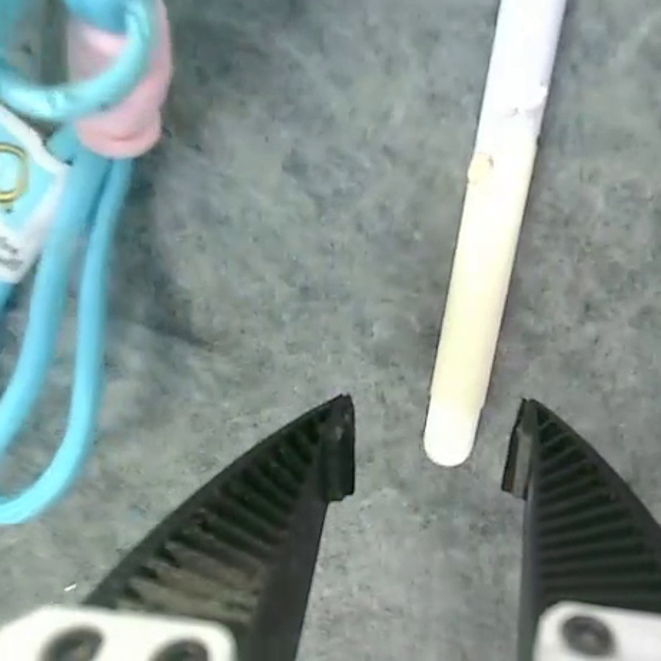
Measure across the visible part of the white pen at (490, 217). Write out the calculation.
Physical span: about 1.2 cm
Opposite edges: (463, 212), (522, 223)
Span in the image = sqrt((522 - 463)^2 + (223 - 212)^2) = 60 px
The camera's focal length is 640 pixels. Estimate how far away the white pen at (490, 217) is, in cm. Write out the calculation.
Distance from the camera = focal length * physical span / span in the image = 640 * 1.2 / 60 = 12.8 cm
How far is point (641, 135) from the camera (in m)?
0.136
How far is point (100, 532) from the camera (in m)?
0.152
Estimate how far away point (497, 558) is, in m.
0.156
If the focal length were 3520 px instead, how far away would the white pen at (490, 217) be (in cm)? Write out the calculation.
Distance from the camera = focal length * physical span / span in the image = 3520 * 1.2 / 60 = 70.4 cm
